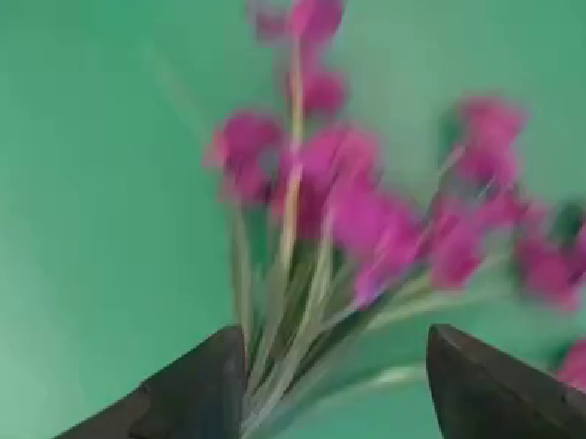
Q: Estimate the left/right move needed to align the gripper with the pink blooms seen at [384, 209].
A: Right: 3 centimetres
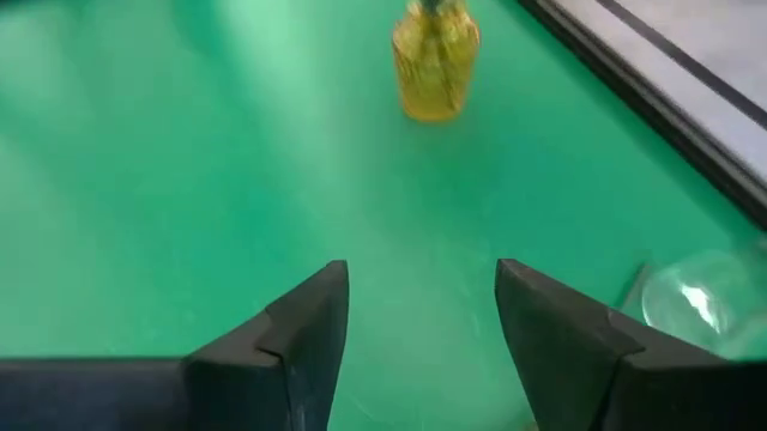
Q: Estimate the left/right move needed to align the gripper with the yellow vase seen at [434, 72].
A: Right: 3 centimetres
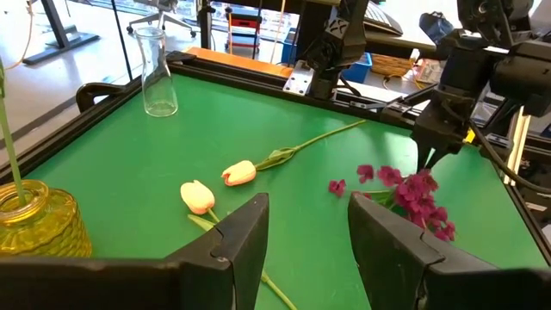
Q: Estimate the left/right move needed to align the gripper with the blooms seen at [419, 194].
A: Right: 17 centimetres
